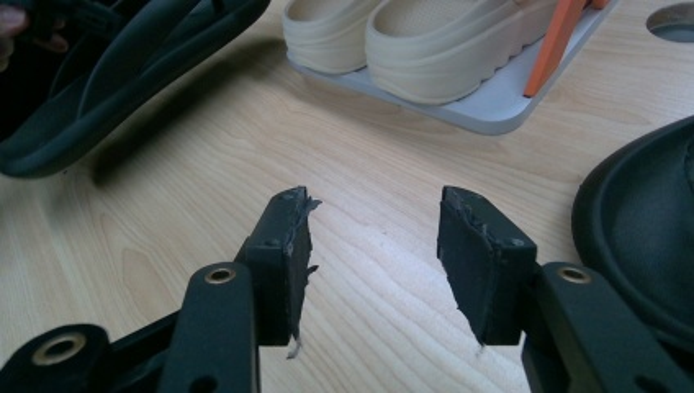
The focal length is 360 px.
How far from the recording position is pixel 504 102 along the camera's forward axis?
0.782 ft

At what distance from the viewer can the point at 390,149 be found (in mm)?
259

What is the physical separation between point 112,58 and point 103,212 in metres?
0.131

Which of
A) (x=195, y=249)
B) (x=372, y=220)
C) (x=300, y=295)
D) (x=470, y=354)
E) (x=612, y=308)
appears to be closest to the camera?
(x=612, y=308)

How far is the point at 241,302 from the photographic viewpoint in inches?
2.50

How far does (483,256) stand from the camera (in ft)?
0.256

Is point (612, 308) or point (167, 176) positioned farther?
point (167, 176)

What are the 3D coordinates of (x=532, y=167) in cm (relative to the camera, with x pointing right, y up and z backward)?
(11.5, 1.8, -21.7)

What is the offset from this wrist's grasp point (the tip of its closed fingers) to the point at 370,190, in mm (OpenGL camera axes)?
(8, 13, -130)

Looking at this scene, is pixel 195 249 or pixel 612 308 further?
pixel 195 249

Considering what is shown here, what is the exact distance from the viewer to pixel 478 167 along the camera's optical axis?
0.749ft

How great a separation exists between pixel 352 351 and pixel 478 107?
0.579 feet

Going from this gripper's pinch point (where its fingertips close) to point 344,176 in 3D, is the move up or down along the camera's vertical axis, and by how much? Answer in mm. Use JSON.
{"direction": "up", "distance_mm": 23}

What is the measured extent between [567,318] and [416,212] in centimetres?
16.4

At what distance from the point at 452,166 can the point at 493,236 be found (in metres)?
0.166

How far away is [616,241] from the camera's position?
0.517 ft

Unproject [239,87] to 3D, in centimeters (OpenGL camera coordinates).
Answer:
(-11.0, 11.4, -36.8)

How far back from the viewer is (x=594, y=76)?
245 mm

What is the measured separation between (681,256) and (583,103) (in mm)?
122

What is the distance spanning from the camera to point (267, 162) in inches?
11.36

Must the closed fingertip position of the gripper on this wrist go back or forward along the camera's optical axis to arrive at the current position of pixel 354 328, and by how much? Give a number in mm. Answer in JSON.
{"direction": "forward", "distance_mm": 79}

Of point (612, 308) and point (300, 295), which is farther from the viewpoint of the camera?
point (300, 295)

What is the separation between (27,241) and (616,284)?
1.437ft

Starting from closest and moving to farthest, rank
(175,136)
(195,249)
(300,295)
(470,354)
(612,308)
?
(612,308) < (300,295) < (470,354) < (195,249) < (175,136)

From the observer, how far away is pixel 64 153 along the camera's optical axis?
0.275 metres

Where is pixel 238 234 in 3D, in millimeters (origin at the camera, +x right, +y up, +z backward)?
(-76, -27, -253)

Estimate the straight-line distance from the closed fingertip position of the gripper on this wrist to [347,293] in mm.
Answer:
103
